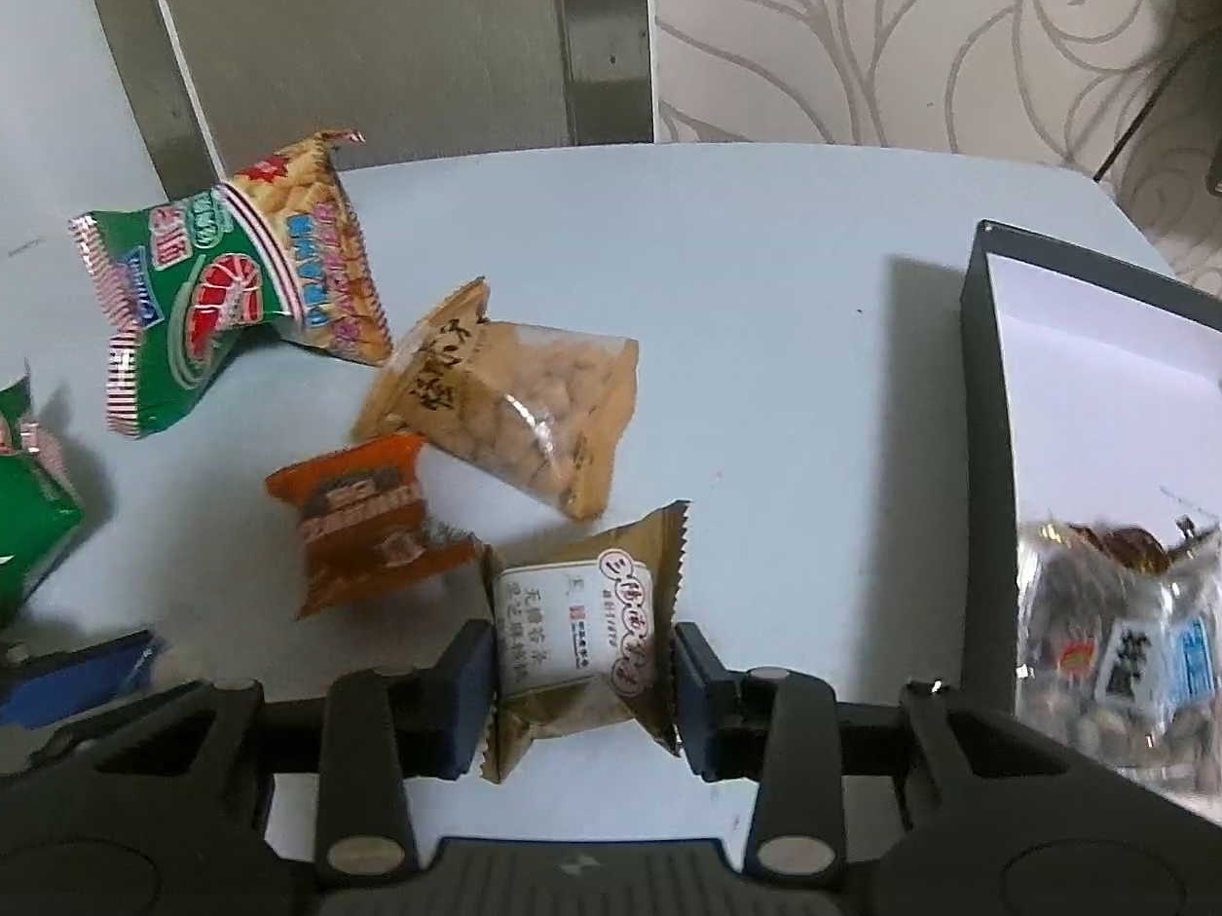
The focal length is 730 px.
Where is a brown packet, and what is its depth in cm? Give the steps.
Location: (533, 405)
Endpoints: (397, 351), (621, 433)
Size in the image = √((621 - 397)² + (433 - 351)²) = 239 px
Real size ≈ 7.7 cm
Depth = focal length · real size / size in the image = 730 · 7.7 / 239 = 23.5 cm
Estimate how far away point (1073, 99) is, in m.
0.427
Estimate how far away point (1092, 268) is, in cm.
23.9
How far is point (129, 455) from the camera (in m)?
0.264
